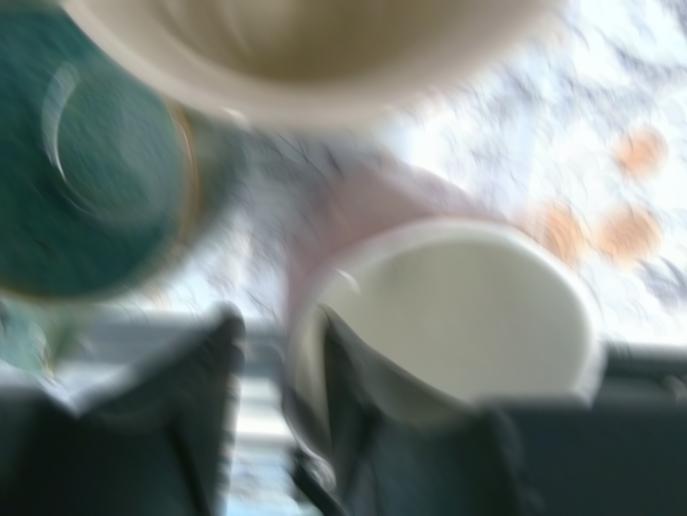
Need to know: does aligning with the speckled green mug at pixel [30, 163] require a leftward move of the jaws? yes
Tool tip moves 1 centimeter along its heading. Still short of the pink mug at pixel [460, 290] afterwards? yes
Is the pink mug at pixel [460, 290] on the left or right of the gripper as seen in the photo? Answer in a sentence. I'd say right.
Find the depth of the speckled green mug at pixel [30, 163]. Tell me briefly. Roughly 19.4 centimeters.
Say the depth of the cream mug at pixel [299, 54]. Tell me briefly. Depth: 19.6 centimeters.
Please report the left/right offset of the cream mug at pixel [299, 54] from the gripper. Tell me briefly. Close to 0.9 centimeters right.
